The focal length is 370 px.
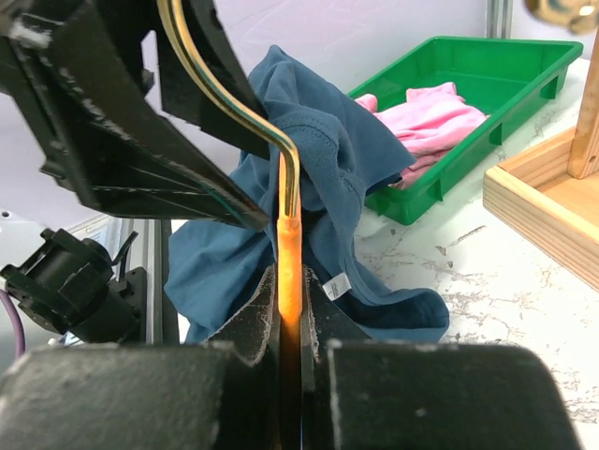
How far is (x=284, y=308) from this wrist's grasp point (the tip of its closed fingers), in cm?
5.1

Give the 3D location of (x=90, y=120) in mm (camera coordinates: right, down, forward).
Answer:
(-77, -39, 134)

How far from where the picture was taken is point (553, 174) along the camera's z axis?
404 mm

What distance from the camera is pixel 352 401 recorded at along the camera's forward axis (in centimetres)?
3.2

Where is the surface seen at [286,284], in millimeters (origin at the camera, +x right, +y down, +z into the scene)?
(-3, 16, 101)

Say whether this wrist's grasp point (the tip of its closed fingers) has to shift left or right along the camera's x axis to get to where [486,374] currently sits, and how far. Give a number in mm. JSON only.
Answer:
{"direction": "right", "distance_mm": 19}

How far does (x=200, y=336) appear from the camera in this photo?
1.240ft

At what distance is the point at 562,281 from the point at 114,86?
0.382 metres

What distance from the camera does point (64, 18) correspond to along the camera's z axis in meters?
0.099

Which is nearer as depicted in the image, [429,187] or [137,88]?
[137,88]

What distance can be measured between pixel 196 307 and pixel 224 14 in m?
0.447

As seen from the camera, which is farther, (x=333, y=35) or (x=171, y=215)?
(x=333, y=35)

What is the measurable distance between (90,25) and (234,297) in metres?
0.299

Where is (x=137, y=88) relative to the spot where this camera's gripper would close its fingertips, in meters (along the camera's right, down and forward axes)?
(-0.054, -0.068, -0.023)

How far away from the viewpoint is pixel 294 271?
103mm

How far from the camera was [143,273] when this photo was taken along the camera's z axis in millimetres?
517

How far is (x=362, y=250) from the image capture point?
0.432 metres

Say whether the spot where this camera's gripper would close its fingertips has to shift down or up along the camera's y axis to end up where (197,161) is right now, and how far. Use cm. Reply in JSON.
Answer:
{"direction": "up", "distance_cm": 4.7}

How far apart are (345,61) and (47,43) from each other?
0.633 metres

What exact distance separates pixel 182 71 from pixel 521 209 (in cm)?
33.6

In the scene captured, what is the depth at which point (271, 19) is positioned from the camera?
0.581 meters

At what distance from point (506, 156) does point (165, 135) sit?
0.462m

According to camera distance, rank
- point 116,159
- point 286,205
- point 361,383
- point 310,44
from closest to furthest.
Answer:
point 361,383
point 286,205
point 116,159
point 310,44

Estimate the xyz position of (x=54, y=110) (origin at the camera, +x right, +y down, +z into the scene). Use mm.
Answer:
(-79, -38, 118)

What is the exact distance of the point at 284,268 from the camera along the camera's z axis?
0.103 metres

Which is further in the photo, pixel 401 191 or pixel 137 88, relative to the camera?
pixel 401 191

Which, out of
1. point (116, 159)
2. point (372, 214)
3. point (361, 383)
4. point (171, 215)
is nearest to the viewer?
point (361, 383)
